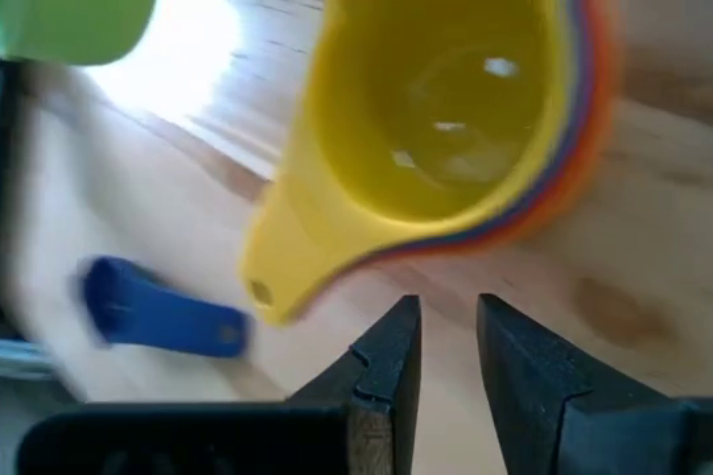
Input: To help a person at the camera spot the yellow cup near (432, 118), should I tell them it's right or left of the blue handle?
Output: right
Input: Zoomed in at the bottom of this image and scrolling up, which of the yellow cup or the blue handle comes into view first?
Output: the blue handle
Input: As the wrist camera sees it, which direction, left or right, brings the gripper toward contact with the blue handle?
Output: left
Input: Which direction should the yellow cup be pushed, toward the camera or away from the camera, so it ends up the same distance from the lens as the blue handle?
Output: away from the camera
